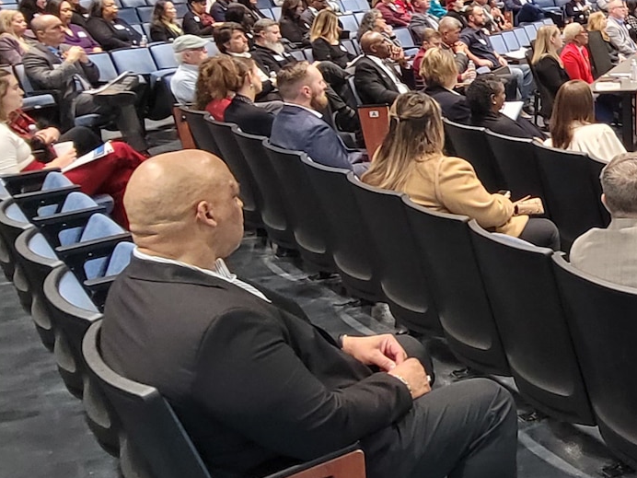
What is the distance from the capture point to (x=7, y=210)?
392 cm

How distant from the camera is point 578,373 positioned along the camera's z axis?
9.79ft

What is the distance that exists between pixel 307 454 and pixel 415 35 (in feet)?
32.1

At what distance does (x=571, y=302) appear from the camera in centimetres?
282

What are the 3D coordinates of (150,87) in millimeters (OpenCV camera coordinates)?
(-1323, -1224, 9275)

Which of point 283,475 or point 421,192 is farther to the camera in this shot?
point 421,192

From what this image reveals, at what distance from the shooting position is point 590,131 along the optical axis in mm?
5112

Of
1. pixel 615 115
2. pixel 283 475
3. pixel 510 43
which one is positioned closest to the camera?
pixel 283 475

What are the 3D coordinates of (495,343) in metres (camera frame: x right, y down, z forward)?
(0.56, 0.33, 3.43)

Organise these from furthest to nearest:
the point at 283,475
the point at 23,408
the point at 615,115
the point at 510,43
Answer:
1. the point at 510,43
2. the point at 615,115
3. the point at 23,408
4. the point at 283,475

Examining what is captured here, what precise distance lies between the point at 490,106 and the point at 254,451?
3.96m

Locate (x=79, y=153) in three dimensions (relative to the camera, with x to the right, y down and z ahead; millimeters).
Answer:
(-1302, -480, 6482)

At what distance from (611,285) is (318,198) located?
218 centimetres

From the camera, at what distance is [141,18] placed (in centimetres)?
1397

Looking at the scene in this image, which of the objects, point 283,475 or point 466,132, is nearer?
point 283,475

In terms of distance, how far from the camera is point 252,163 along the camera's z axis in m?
5.52

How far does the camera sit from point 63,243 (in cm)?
411

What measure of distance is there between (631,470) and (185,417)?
159 cm

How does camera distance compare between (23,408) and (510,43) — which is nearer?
(23,408)

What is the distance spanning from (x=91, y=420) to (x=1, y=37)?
6800 mm

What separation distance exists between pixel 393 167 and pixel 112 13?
7.80 m

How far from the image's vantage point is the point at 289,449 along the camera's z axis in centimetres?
211

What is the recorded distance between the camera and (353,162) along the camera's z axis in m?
6.10
